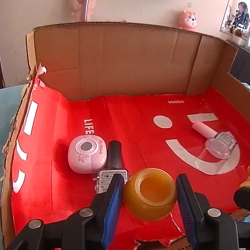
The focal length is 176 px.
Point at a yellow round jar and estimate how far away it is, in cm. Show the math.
Location: (149, 195)
Edges: (126, 184), (174, 205)
Size in pixels = sqrt((174 - 126)**2 + (205 - 184)**2) = 52 px
Real size ~ 3.3 cm
Distance from the camera = focal length * real size / size in pixels = 176 * 3.3 / 52 = 11.2 cm
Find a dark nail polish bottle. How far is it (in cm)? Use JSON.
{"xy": [114, 168], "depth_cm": 18.2}
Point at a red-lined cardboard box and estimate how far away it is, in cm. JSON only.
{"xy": [122, 112], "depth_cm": 27.9}
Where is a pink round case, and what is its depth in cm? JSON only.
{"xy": [87, 153], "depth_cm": 18.4}
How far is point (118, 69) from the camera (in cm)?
27.9
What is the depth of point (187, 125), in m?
0.297
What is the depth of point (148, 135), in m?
0.257
